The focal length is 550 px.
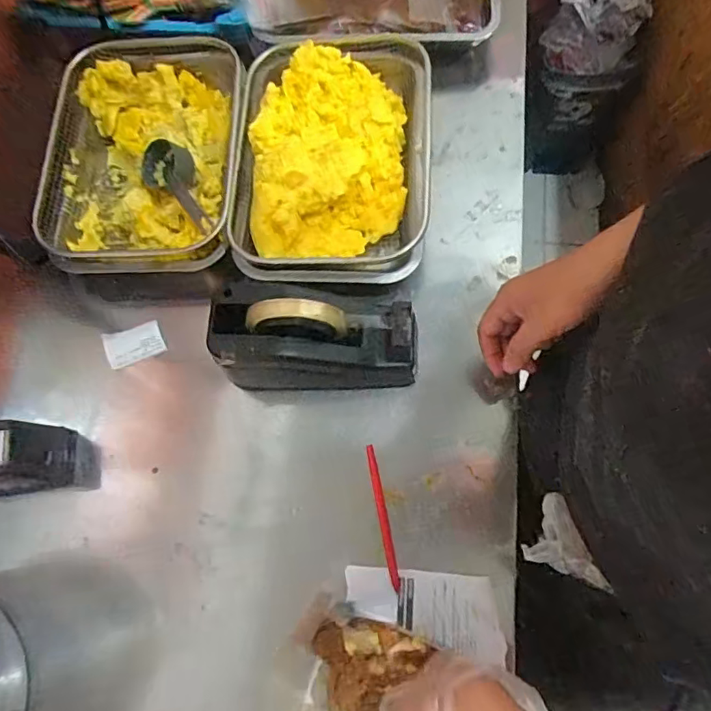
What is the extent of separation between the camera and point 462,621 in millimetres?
494

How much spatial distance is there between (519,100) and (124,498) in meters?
0.992

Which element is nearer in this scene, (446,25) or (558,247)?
(446,25)

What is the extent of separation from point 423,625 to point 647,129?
1185 mm

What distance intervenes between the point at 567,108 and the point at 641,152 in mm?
197

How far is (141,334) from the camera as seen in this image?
60.3cm

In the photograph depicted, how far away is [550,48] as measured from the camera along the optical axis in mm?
1224

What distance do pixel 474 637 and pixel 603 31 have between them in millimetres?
1262

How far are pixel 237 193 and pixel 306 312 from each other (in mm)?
194

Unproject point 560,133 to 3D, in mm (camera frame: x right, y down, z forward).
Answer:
(493, -534, 1323)

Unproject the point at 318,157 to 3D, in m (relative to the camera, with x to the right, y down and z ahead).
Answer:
(-0.039, -0.207, 0.575)

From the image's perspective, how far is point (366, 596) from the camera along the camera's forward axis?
507mm

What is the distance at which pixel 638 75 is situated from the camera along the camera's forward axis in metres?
1.191

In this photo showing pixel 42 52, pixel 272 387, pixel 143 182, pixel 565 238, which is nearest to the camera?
pixel 272 387

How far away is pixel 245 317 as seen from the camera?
0.504m

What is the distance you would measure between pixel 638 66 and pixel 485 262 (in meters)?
0.921

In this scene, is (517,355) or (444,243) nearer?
(517,355)

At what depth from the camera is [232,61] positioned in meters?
0.668

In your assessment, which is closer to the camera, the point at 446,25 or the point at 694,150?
the point at 446,25

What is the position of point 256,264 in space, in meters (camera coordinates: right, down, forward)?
(-0.103, -0.095, 0.576)

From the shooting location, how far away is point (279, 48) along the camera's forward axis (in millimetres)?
643

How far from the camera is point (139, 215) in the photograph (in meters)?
0.608

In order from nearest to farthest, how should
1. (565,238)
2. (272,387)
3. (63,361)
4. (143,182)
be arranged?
(272,387) → (143,182) → (63,361) → (565,238)
